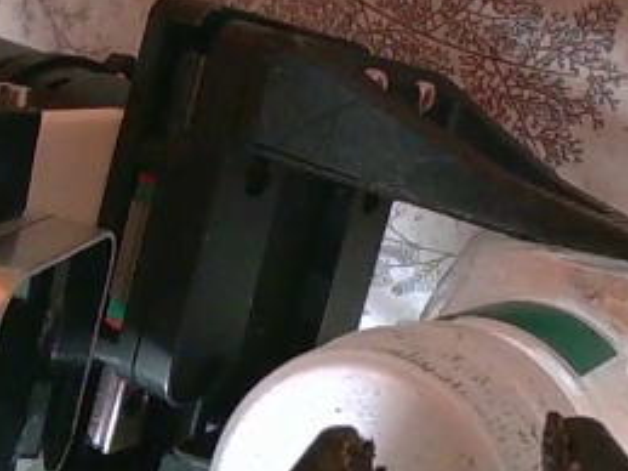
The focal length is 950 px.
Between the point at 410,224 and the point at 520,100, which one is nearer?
the point at 520,100

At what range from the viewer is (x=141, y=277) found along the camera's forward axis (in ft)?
0.588

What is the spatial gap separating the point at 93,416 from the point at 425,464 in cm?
11.0

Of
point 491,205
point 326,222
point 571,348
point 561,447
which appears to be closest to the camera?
point 561,447

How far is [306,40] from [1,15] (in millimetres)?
263

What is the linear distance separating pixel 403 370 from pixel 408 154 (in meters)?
0.066

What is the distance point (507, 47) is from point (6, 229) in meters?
0.168

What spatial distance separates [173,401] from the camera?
18.1 cm

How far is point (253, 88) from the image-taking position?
6.61 inches

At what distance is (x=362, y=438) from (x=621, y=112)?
7.08 inches

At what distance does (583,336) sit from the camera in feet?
0.422

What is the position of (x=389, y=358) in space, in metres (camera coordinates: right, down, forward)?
(0.008, 0.013, 0.103)

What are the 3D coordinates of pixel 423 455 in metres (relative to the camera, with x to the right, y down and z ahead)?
(0.011, 0.022, 0.098)

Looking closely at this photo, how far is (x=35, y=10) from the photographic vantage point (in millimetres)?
381

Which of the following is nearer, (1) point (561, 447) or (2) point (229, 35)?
(1) point (561, 447)

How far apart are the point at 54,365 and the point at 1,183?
1.29 inches

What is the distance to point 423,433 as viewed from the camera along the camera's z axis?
9.8 centimetres

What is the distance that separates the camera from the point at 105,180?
0.183m

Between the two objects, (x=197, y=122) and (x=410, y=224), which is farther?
(x=410, y=224)

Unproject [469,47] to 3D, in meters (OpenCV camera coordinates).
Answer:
(0.046, -0.055, 0.272)

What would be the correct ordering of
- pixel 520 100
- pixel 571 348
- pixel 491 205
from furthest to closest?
pixel 520 100
pixel 491 205
pixel 571 348

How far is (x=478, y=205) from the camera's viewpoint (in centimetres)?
15.9

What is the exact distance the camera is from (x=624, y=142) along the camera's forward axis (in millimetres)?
246
